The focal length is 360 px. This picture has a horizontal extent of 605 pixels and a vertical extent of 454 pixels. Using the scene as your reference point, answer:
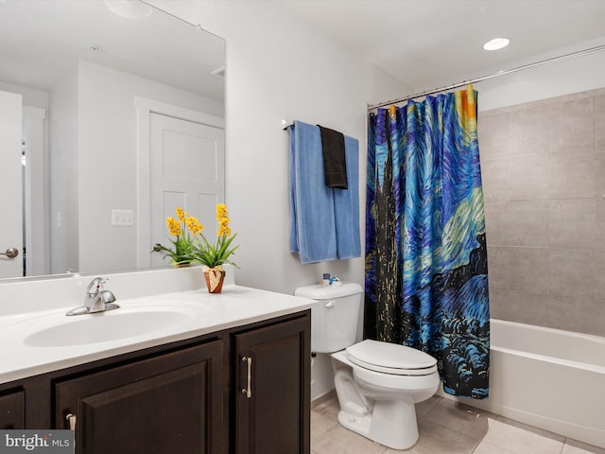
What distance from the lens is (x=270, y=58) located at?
1933 mm

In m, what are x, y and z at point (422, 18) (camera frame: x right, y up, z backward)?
(0.70, 1.23, -2.10)

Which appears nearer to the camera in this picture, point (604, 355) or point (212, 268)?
point (212, 268)

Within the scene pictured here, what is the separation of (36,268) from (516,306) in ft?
9.69

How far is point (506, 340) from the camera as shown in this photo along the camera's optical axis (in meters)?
2.58

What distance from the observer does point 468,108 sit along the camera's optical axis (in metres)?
2.10

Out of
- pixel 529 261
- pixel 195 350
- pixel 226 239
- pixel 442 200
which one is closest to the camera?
pixel 195 350

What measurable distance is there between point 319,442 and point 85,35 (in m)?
2.14

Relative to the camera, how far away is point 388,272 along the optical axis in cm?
244

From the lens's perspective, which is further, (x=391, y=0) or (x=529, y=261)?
(x=529, y=261)

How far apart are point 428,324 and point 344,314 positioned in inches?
23.9

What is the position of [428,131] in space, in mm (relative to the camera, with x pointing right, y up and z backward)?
(794, 598, -2242)

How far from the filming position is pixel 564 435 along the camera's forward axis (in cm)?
191

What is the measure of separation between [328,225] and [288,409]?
1.08 metres

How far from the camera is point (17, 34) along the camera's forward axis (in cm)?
120

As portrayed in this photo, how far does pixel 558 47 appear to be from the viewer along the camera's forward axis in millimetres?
2459

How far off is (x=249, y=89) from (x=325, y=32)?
0.77m

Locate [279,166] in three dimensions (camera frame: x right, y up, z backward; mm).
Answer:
(-129, 333, -1977)

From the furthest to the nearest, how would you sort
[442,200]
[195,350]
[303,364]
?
1. [442,200]
2. [303,364]
3. [195,350]

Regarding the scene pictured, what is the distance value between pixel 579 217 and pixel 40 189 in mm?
3038

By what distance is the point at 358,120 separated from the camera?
2.53m

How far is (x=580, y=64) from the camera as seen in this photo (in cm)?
241

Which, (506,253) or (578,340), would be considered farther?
(506,253)
